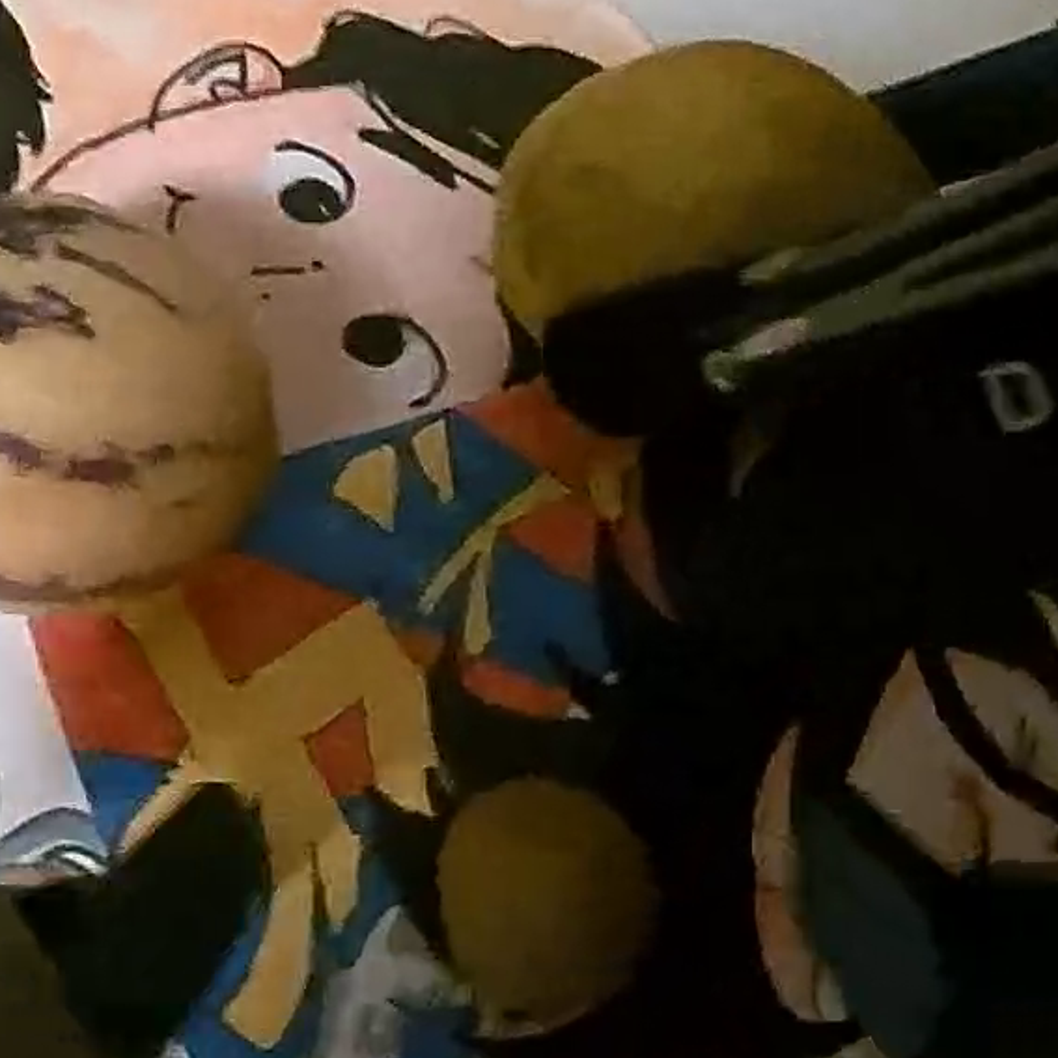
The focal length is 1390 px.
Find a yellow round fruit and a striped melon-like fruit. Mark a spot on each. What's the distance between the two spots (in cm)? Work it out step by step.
Yellow round fruit: pixel (695, 155), depth ~ 17.6 cm
Striped melon-like fruit: pixel (51, 400), depth ~ 14.1 cm
Offset across the image ~ 8.0 cm
Depth offset = 17.6 - 14.1 = 3.5 cm
Straight-line distance = sqrt(offset across the image**2 + depth offset**2) = sqrt(8.0**2 + 3.5**2) = 8.7 cm
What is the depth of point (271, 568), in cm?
18.7
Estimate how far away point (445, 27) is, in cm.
24.2
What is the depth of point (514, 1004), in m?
0.165
